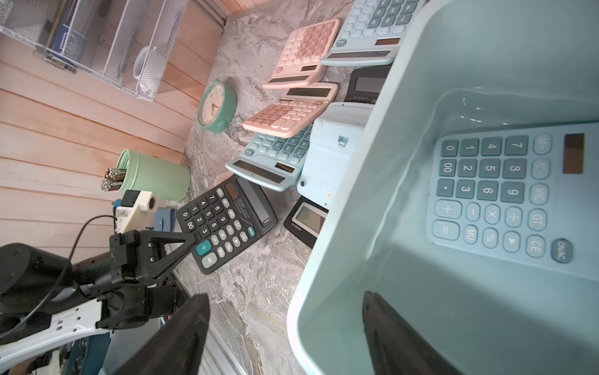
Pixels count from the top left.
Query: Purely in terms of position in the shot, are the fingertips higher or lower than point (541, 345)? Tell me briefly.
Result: The fingertips are higher in the shot.
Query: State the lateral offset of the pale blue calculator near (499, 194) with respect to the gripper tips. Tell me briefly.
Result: Should be 7.9in right.
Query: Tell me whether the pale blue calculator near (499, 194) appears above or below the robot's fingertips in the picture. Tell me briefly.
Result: In the picture, the pale blue calculator near (499, 194) is above the robot's fingertips.
